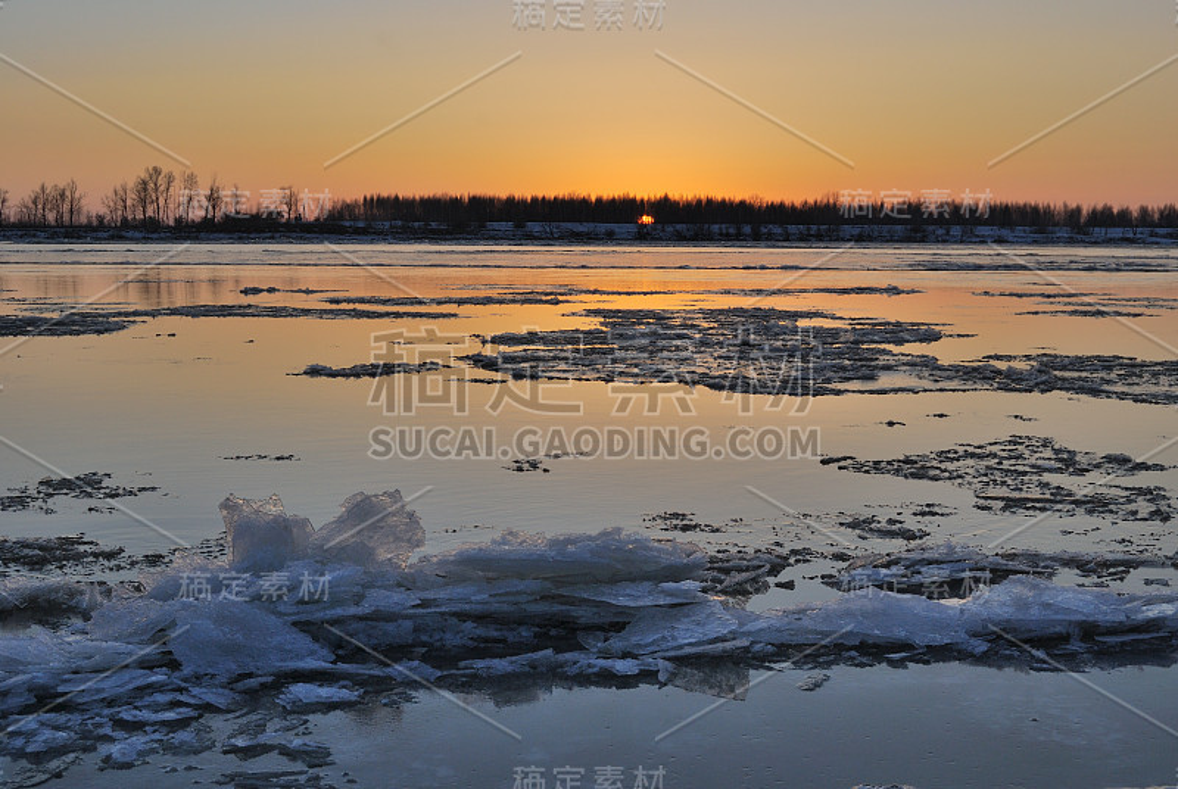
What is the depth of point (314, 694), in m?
4.074
